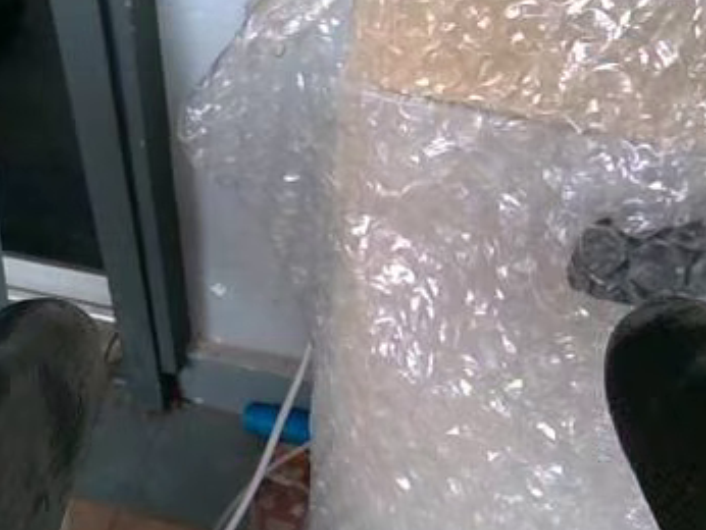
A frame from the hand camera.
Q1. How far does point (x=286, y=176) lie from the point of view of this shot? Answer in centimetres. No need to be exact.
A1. 21 centimetres

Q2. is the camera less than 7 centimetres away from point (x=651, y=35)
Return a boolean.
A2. false

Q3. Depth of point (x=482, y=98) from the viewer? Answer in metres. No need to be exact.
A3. 0.17 metres

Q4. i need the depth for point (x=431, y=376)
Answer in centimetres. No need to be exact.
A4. 21 centimetres

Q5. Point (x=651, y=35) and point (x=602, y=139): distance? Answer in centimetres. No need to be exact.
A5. 2 centimetres

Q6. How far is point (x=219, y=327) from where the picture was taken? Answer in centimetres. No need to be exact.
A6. 97 centimetres

